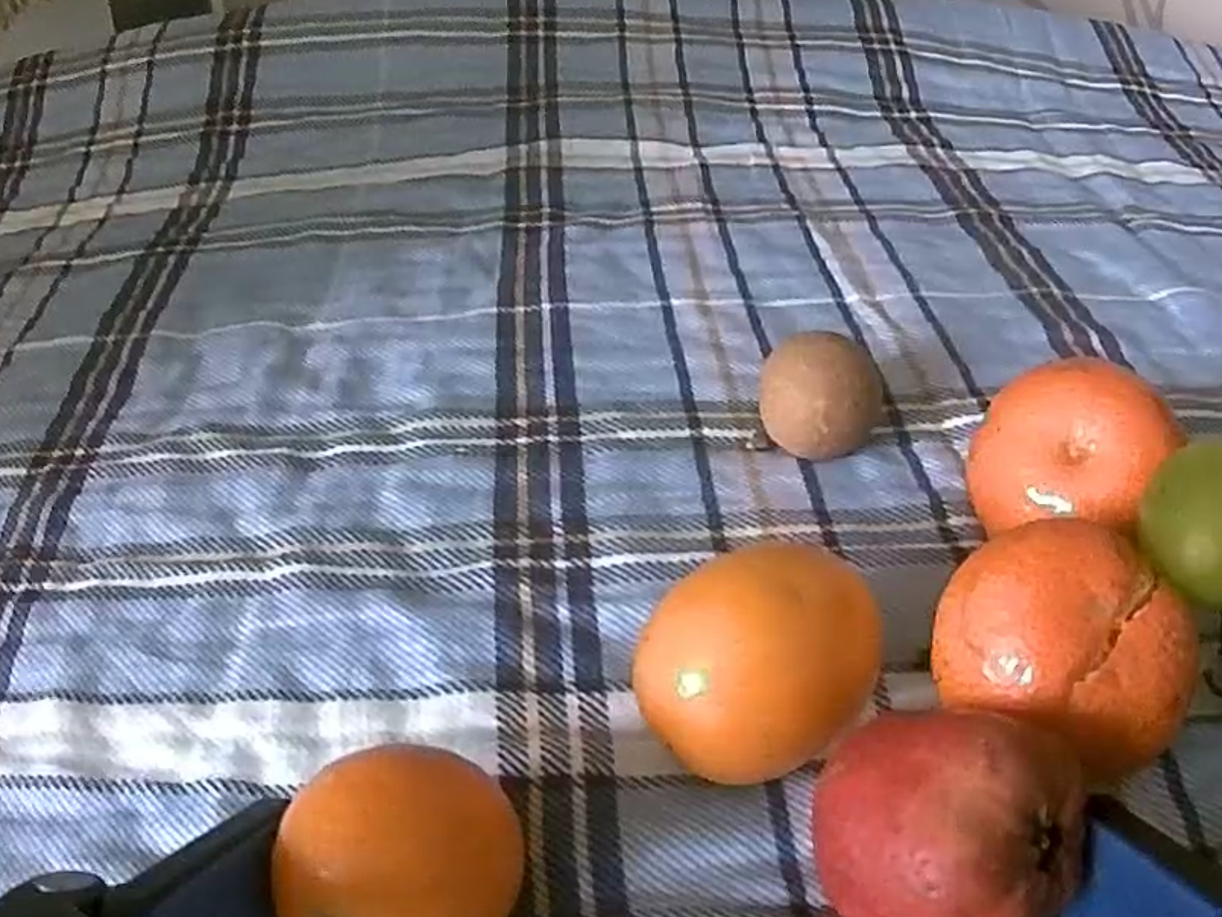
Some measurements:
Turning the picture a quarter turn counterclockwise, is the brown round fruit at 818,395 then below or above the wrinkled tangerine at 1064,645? below
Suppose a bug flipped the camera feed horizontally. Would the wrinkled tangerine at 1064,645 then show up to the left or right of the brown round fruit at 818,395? left
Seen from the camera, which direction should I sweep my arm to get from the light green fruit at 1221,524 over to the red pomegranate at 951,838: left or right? left
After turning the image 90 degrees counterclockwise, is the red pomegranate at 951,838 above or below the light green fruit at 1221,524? below
